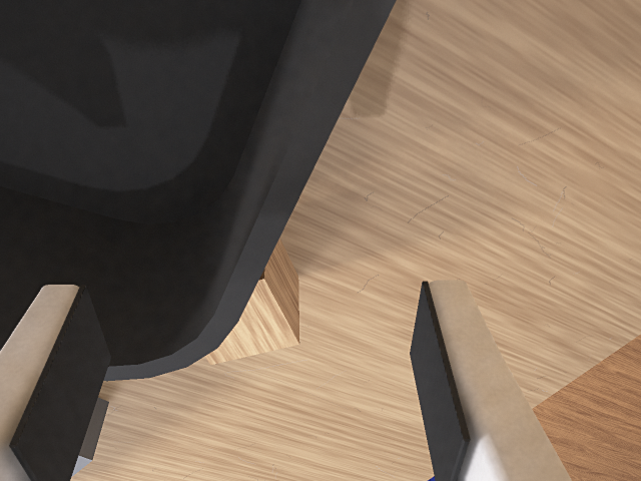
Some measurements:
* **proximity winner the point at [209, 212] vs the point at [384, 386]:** the point at [209, 212]
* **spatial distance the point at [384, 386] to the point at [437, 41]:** 0.171 metres
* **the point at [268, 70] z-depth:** 0.162 metres
